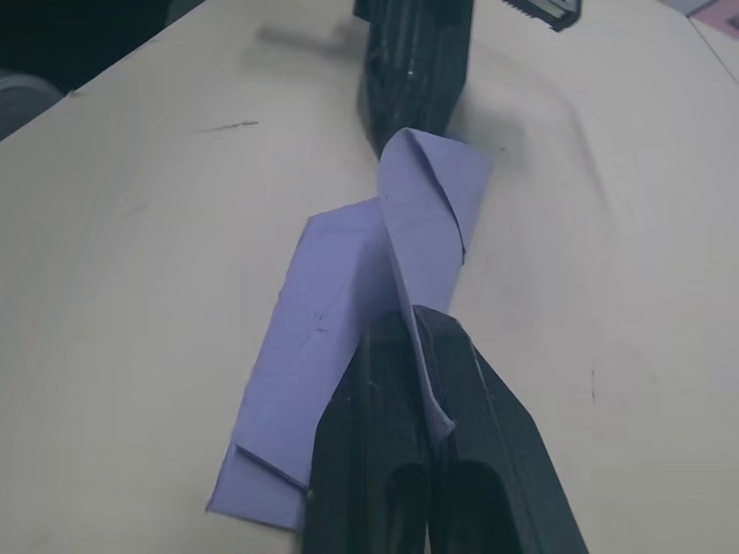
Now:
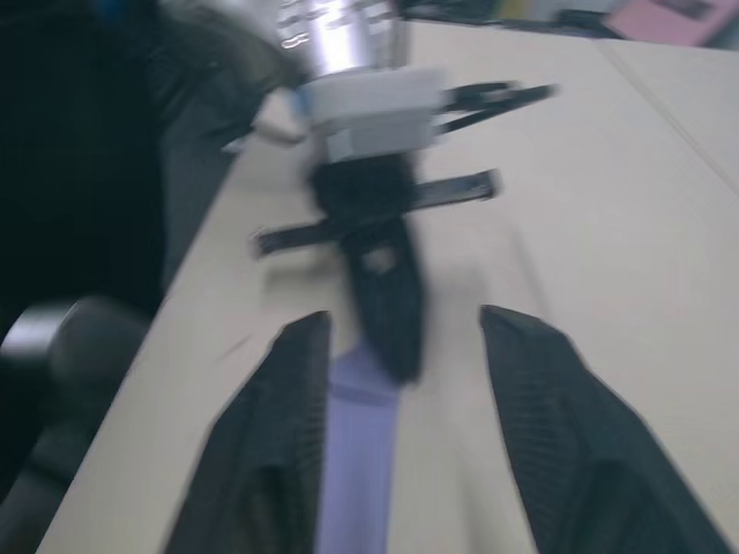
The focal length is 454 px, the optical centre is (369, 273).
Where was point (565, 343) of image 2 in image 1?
on the gripper
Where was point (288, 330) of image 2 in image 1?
on the gripper
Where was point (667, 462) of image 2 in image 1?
on the gripper
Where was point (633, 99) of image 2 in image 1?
out of view
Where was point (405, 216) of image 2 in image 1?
moved
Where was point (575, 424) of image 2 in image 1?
on the gripper
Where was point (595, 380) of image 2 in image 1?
on the gripper
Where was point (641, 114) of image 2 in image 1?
out of view
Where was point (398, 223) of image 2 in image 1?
moved
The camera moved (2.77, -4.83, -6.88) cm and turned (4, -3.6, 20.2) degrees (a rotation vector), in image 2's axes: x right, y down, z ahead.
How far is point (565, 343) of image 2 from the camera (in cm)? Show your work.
Match in image 1: it moves with the camera, so can't triangulate
Depth by eye ~ 7.6 cm
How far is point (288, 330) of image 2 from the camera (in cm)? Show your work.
Match in image 1: it moves with the camera, so can't triangulate
Depth by eye ~ 8.5 cm
